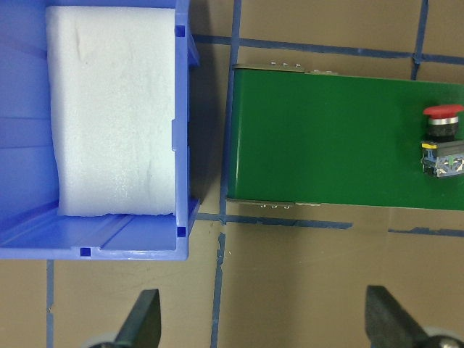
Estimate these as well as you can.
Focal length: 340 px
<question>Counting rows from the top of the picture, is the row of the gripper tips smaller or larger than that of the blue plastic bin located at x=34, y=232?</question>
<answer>Larger</answer>
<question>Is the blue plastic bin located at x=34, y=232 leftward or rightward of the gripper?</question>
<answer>Left</answer>
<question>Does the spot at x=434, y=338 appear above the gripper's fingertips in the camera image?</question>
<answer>No</answer>
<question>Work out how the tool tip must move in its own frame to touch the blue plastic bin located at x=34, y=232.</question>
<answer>Left by 23.9 cm, then down by 3.1 cm, then forward by 21.4 cm</answer>
